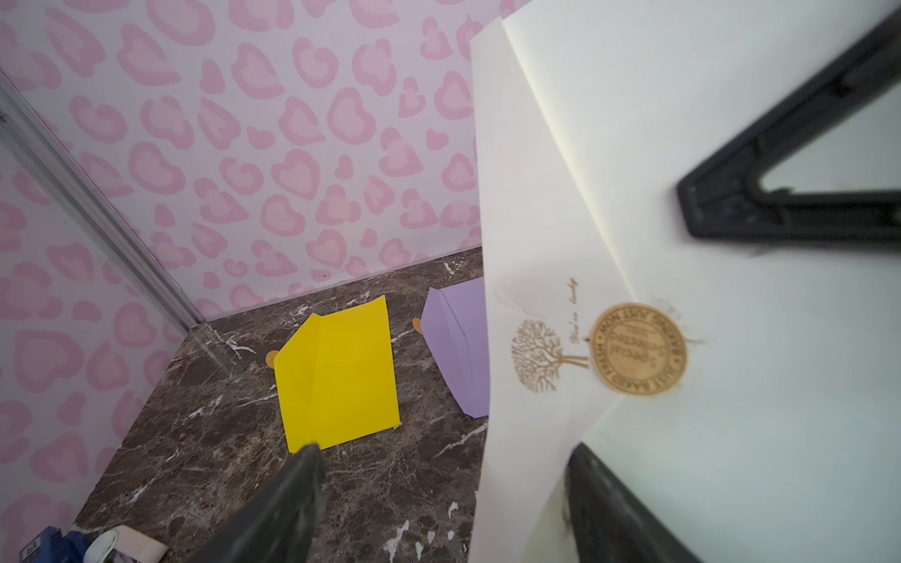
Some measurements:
Query: Do I correct left or right to get aligned with the round gold seal near [639, 356]?
Result: Right
Query: Give me the depth of the white envelope near [758, 456].
Result: ~71mm
Query: By how much should the gripper move forward to bring its tips level with the purple envelope near [452, 323]?
Result: ~321mm
Query: Please report the distance between the lens and the round gold seal near [639, 356].
Result: ~89mm
